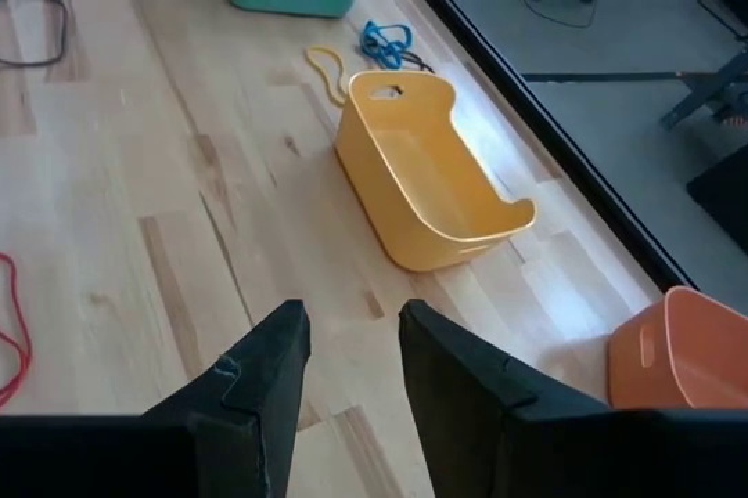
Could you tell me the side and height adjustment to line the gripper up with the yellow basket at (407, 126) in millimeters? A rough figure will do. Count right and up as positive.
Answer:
67, 14
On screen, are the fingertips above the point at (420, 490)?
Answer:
Yes.
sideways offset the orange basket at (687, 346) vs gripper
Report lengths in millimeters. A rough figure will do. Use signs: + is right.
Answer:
272
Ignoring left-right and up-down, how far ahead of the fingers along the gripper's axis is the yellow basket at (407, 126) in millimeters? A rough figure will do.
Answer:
308
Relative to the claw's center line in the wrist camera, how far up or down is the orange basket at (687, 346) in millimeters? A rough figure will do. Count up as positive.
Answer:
-137
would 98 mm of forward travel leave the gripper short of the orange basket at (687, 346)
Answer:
Yes.
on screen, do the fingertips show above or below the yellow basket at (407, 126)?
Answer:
Below.
